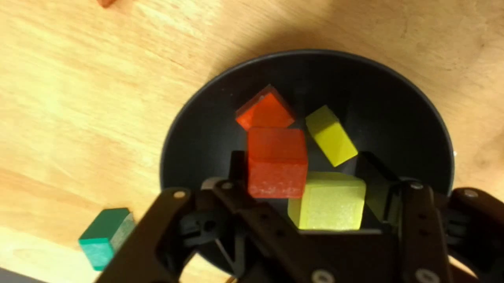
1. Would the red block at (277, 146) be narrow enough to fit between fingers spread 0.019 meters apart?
no
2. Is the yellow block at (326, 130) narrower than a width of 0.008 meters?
no
